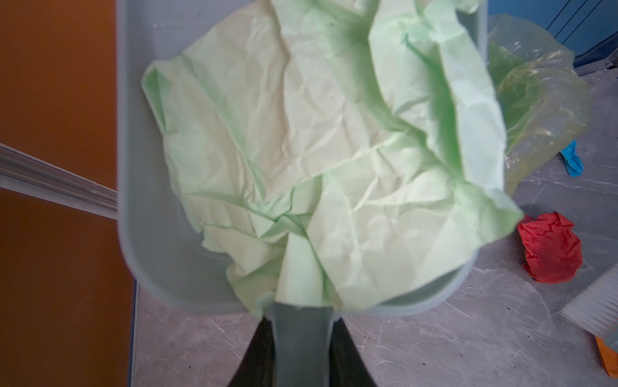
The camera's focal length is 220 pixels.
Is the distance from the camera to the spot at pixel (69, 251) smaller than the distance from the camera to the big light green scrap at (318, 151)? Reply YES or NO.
NO
